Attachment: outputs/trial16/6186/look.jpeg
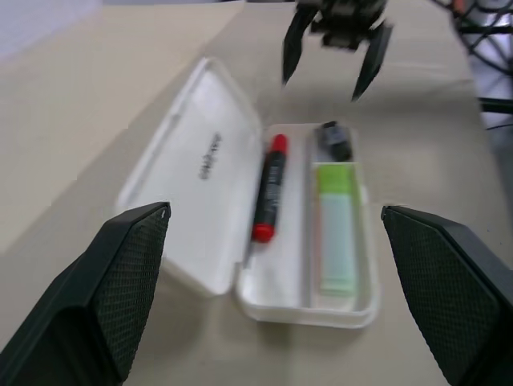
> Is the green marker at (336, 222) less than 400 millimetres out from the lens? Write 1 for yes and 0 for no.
1
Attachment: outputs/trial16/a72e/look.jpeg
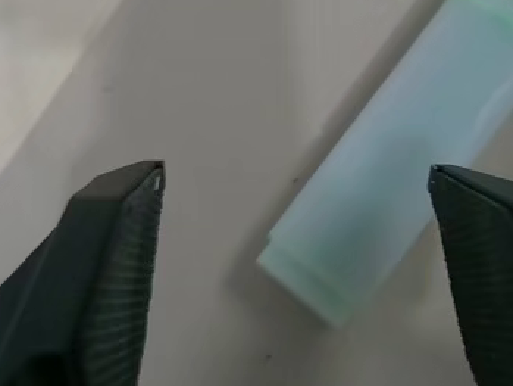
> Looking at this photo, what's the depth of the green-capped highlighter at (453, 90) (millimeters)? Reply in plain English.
The range from the camera to the green-capped highlighter at (453, 90) is 115 millimetres.
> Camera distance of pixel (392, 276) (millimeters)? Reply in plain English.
Looking through the camera, pixel (392, 276) is about 122 millimetres away.
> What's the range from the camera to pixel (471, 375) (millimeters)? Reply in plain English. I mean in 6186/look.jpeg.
The depth at pixel (471, 375) is 62 millimetres.
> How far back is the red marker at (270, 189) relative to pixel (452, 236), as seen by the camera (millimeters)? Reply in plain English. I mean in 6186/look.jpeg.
The red marker at (270, 189) is farther from the camera than pixel (452, 236) by 182 millimetres.
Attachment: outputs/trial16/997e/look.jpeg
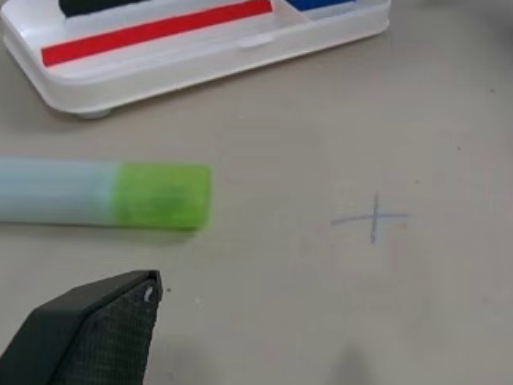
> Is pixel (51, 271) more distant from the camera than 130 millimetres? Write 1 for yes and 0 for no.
1
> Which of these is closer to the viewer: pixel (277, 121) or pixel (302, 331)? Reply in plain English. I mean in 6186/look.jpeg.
Of pixel (277, 121) and pixel (302, 331), the lower depth value goes to pixel (302, 331).
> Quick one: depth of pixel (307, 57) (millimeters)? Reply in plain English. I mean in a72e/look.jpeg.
Pixel (307, 57) has a depth from the camera of 140 millimetres.
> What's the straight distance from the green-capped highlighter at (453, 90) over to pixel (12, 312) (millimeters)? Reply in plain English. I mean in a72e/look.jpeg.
The segment joining the green-capped highlighter at (453, 90) and pixel (12, 312) has a length of 90 millimetres.
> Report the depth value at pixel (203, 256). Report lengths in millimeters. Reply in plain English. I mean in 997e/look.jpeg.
In camera coordinates, pixel (203, 256) has a depth of 214 millimetres.
